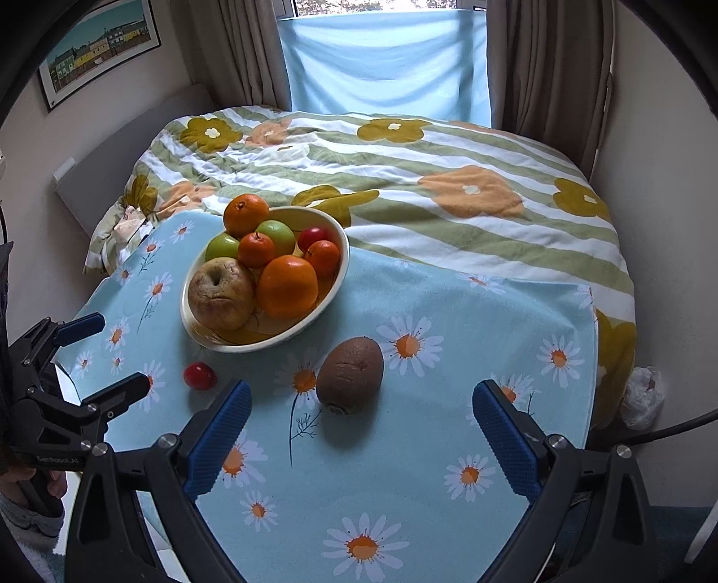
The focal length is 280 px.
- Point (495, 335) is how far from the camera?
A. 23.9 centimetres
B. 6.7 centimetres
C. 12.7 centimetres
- A
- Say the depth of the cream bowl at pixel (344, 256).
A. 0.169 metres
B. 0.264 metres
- B
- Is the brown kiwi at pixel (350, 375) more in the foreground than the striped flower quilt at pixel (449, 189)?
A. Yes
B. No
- A
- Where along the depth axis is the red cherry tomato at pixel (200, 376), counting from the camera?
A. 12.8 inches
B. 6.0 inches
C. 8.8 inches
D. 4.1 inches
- C
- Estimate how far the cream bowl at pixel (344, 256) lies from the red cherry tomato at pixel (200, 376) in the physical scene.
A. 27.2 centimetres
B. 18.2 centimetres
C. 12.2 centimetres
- B
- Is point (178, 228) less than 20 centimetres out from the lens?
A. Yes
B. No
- B
